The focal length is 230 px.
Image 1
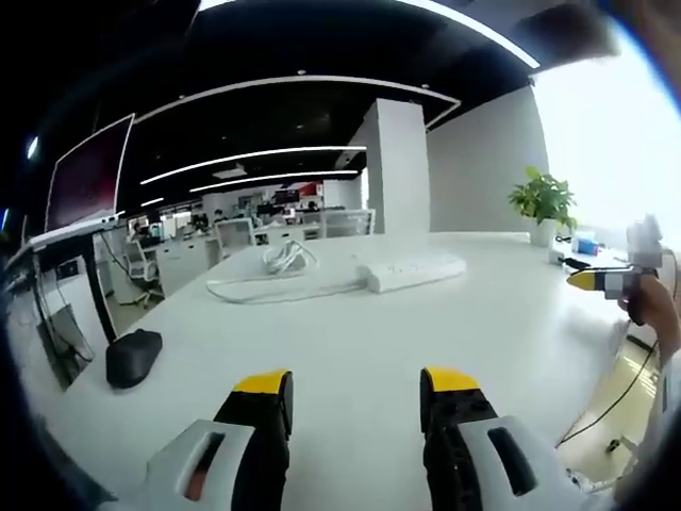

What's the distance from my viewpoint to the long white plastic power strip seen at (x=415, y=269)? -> About 0.359 m
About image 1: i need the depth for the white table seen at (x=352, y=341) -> About 0.219 m
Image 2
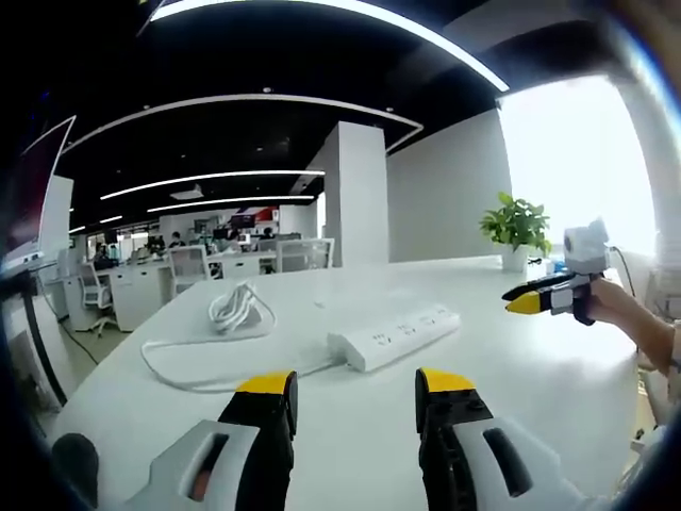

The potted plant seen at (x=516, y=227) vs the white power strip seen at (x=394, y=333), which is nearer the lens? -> The white power strip
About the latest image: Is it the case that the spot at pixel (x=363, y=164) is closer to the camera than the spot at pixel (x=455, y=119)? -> No
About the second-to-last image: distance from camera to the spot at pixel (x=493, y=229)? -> About 2.509 m
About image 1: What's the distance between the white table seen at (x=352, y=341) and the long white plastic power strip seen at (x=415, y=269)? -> About 0.189 m
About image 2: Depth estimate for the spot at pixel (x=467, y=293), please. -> About 0.556 m
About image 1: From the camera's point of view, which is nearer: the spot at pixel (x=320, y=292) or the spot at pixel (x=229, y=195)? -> The spot at pixel (x=320, y=292)
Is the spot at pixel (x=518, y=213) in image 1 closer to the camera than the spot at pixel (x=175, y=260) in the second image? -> Yes
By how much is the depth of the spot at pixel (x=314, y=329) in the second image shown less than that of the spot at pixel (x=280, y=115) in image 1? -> 2.728 m
